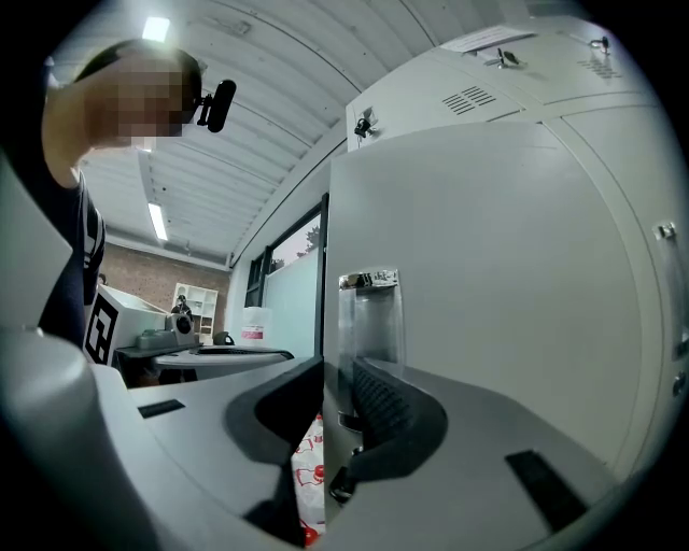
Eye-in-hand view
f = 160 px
**Question:** In three-dimensional space, how far apart are the recessed handle @ (368, 313) and the surface at (314, 230), in inches?
**Answer:** 71.9 in

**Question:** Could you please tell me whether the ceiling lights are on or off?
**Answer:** The ceiling lights are on.

**Question:** For the surface at (341, 349) and the surface at (268, 256), which is farther from the camera?
**Answer:** the surface at (268, 256)

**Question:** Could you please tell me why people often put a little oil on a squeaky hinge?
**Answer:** Oil reduces the friction between the hinge's moving parts, which helps to stop the squeak.

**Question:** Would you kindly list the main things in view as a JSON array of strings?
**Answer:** ["grey metal cabinet", "metal handle", "gripper jaws", "person with a blurred face", "ceiling lights", "window", "white shelving unit", "white container with a red label", "white item with a red pattern"]

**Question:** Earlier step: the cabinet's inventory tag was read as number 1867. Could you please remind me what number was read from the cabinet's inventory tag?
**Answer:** The inventory tag was read as number 1867.

**Question:** Could you estimate how far the recessed handle @ (368, 313) is from the camera, in inches?
**Answer:** 4.4 in

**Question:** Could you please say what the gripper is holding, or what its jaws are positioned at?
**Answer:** The gripper's jaws are positioned at a shiny metal fitting on a grey panel, though it isn't clear whether they are gripping it.

